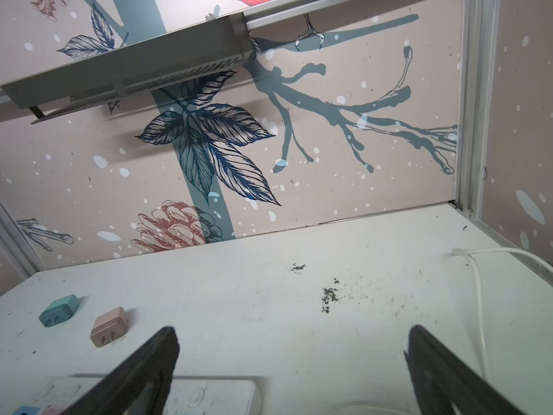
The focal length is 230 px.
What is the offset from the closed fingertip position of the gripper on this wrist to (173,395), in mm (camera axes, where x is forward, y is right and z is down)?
(162, -113, 136)

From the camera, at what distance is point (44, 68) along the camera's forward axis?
1.811 ft

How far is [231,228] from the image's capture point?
642 millimetres

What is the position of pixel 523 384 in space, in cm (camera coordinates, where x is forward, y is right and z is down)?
(20.2, 23.0, 15.3)

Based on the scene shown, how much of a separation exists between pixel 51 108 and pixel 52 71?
0.068 m

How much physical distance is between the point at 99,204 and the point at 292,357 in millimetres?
654

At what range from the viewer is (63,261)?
0.756 m

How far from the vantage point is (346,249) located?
0.443 metres

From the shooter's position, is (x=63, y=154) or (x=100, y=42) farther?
(x=63, y=154)

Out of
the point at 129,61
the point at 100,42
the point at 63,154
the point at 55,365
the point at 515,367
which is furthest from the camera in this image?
the point at 63,154

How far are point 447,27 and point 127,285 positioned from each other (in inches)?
31.79

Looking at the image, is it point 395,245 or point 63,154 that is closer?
point 395,245

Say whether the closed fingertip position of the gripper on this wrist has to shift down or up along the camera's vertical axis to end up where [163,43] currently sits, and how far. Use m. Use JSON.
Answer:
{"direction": "up", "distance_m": 0.270}

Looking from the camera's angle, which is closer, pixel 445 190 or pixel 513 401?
pixel 513 401

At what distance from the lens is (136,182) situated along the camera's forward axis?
63.2 centimetres

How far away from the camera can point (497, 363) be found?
0.220 metres

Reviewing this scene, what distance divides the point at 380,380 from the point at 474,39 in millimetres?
534

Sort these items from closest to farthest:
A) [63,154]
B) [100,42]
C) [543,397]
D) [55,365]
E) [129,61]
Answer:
[543,397] → [129,61] → [55,365] → [100,42] → [63,154]

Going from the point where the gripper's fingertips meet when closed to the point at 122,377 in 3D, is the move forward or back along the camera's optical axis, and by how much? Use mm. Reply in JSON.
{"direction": "back", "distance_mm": 24}

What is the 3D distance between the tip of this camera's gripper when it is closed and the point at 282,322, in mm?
264

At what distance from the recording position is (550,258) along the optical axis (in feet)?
1.082

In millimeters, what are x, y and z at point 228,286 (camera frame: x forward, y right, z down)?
(442, -86, 136)

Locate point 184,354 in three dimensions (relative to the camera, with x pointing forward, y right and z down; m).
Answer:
(0.336, -0.126, 0.190)

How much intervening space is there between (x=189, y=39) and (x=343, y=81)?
0.298m

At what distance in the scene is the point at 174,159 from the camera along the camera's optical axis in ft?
1.959

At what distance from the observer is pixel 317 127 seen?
518 millimetres

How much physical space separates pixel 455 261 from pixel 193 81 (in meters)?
0.601
